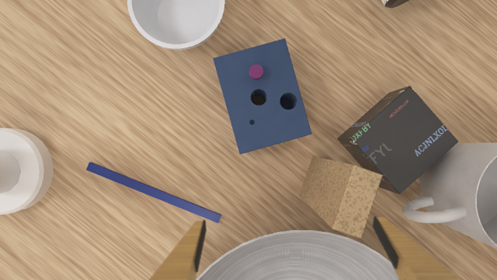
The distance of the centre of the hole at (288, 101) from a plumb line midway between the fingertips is 0.072 metres.
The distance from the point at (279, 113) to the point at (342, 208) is 0.123 metres.
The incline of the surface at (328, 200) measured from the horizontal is 90 degrees.
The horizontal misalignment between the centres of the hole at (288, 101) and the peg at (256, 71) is 0.041 metres.
